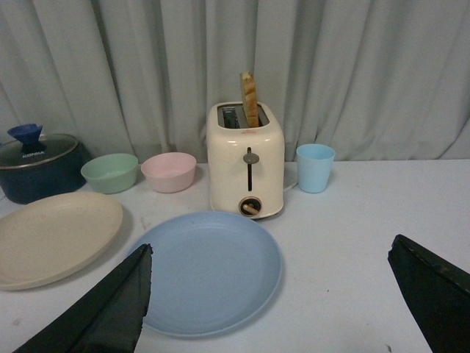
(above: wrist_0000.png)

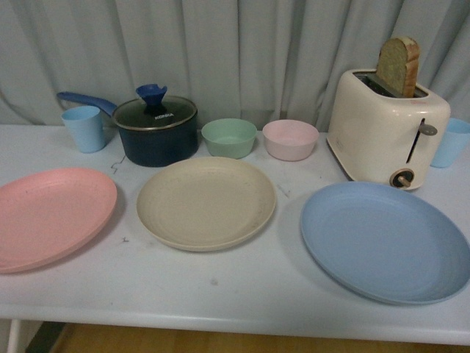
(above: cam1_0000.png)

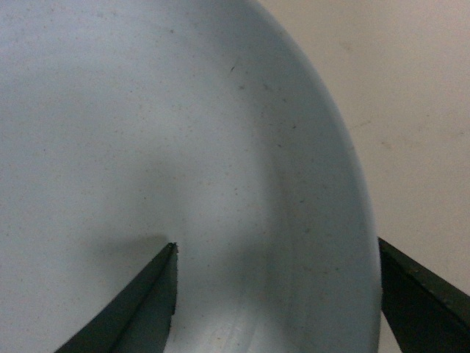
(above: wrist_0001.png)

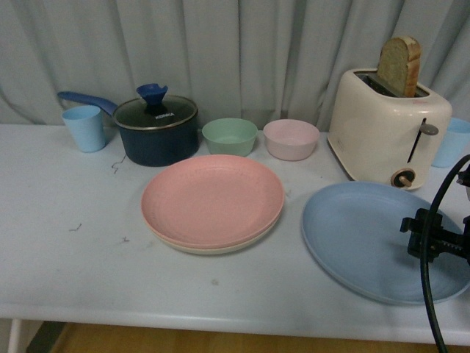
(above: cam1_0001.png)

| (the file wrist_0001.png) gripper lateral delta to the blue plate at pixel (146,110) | Left: 4.2 cm. |
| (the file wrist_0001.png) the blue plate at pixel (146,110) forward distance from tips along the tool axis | 3.4 cm. |
